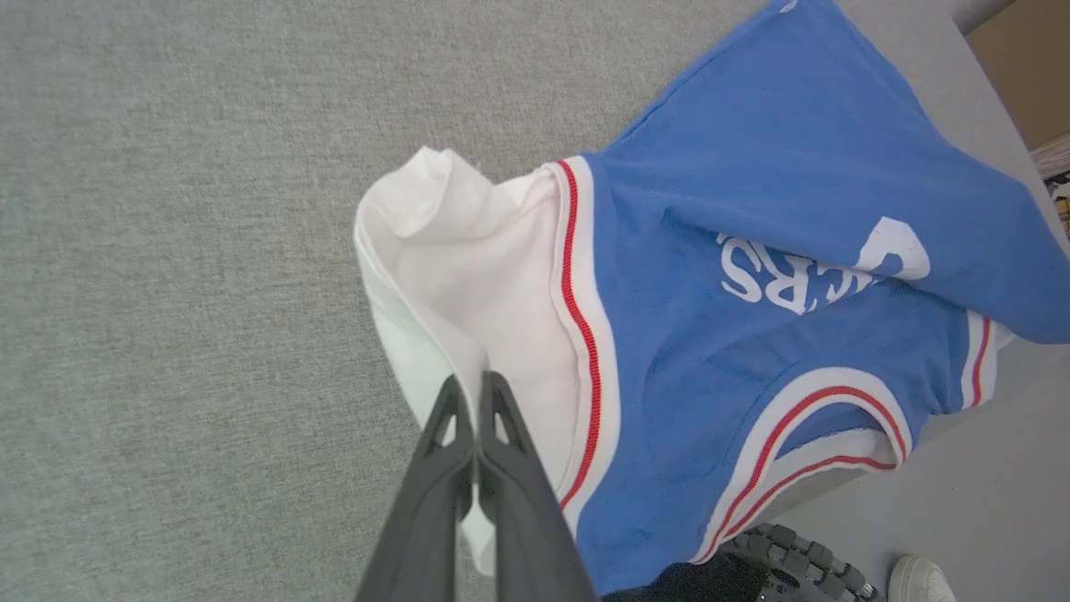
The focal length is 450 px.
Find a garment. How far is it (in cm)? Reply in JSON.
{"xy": [726, 366], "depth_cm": 19.7}
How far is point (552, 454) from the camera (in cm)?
16.0
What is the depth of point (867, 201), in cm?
22.2
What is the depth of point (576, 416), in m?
0.17
